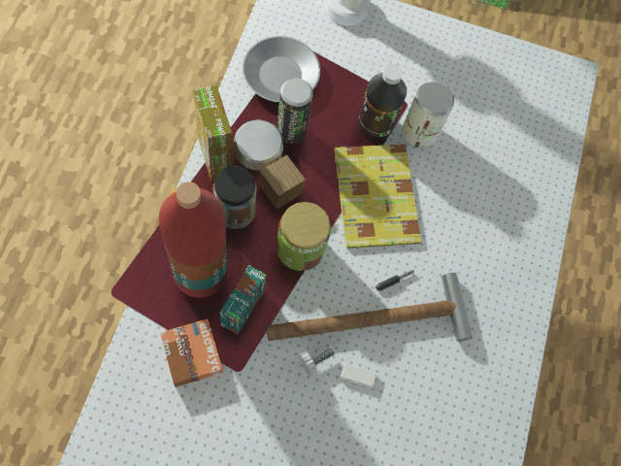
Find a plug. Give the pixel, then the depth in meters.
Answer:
(392,281), 1.223 meters

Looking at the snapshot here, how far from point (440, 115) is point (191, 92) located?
1152 mm

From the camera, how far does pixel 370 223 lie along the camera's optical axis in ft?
4.134

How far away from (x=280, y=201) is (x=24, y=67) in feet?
4.279

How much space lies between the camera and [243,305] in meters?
1.114

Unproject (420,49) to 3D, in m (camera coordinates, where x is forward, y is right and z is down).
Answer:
(1.413, 0.210, -0.349)

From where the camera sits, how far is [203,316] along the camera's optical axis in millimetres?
1185

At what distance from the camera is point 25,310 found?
1.921 metres

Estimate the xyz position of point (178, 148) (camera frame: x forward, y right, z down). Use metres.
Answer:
(2.131, -0.381, -0.244)

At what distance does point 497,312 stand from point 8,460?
1.249 m

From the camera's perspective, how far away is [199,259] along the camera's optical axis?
3.373 feet

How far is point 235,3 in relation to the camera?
7.658 feet

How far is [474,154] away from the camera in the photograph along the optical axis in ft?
4.396

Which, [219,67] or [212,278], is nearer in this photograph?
[212,278]

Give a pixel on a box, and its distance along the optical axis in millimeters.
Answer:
(191, 352), 1132 millimeters

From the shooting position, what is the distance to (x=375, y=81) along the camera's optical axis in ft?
4.002

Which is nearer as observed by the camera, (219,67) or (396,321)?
(396,321)

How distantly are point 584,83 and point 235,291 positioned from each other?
31.50 inches
